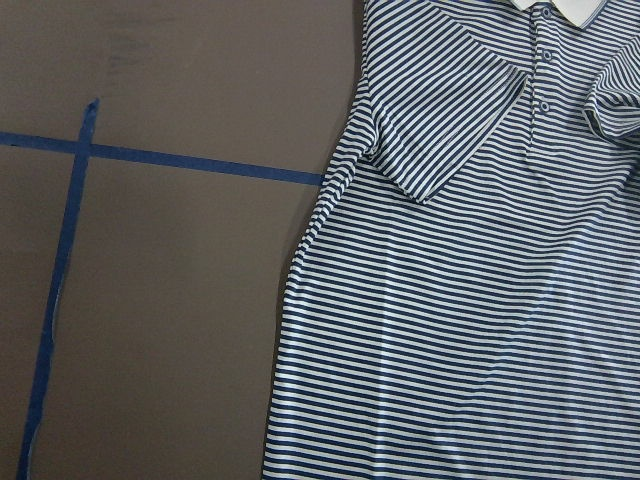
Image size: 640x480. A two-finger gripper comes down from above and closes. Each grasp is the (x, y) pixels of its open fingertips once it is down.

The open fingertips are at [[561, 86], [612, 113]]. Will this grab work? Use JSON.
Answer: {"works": true}

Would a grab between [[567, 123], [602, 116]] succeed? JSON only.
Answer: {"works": true}

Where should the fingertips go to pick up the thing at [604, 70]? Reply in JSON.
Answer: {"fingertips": [[575, 86], [599, 98]]}

